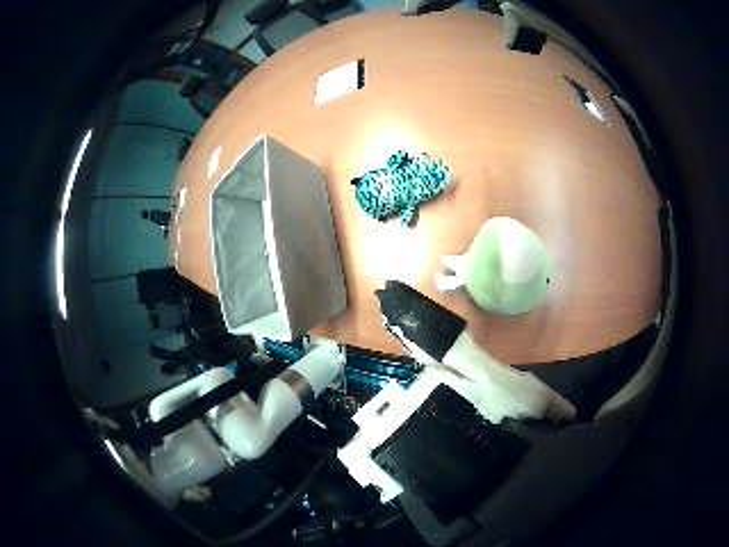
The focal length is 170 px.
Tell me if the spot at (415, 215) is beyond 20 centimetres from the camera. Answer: yes
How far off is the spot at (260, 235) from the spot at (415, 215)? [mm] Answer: 399 millimetres
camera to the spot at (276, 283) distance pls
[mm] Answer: 444 millimetres
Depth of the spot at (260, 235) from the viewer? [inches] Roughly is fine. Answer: 17 inches
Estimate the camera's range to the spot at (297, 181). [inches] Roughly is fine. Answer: 11 inches
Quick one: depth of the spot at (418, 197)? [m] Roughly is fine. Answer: 0.24 metres
